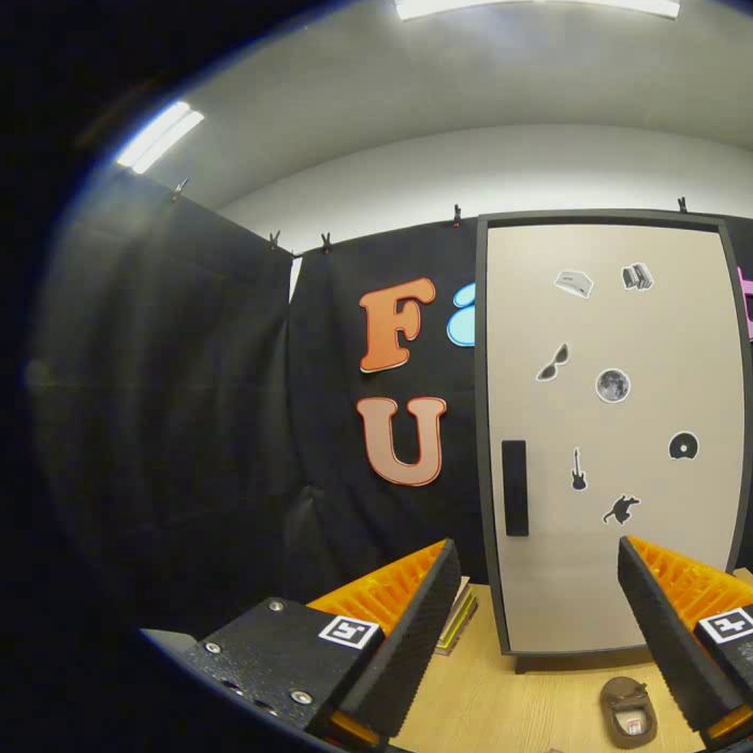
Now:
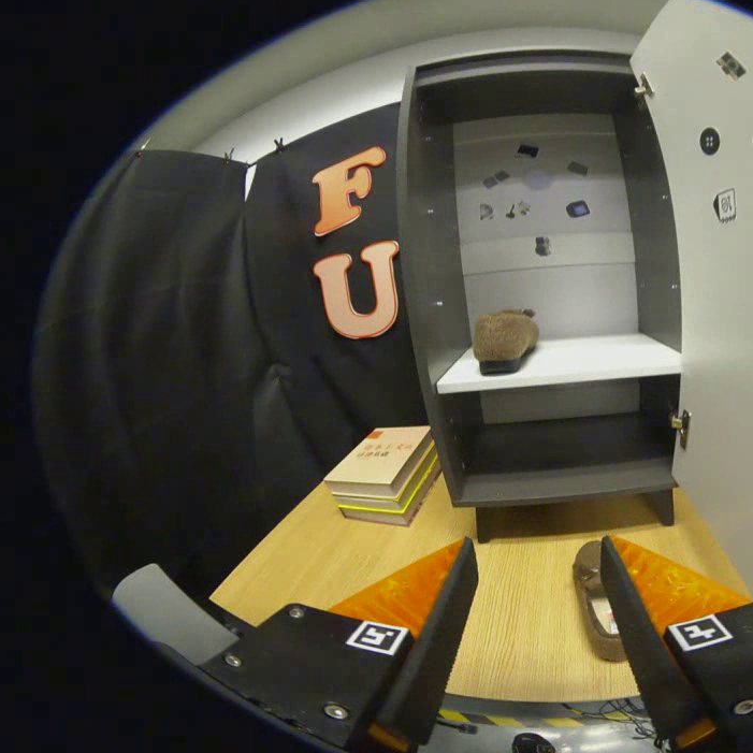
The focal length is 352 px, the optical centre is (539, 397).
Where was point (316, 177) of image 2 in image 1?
[364, 299]
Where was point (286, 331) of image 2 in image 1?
[322, 444]
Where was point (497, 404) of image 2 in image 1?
hidden
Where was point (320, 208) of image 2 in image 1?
[367, 340]
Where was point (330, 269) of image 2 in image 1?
[374, 410]
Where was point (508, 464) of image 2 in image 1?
hidden
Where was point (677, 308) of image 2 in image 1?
hidden
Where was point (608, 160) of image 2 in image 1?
hidden
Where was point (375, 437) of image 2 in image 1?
hidden
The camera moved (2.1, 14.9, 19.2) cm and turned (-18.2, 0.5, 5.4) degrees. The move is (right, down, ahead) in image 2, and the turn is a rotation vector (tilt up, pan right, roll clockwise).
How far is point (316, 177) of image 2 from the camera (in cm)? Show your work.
In image 1: (364, 299)
Lens distortion: too large to triangulate
Estimated depth ≈ 67.2 cm
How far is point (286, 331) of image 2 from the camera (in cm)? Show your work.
In image 1: (322, 444)
Lens distortion: too large to triangulate
Estimated depth ≈ 82.9 cm
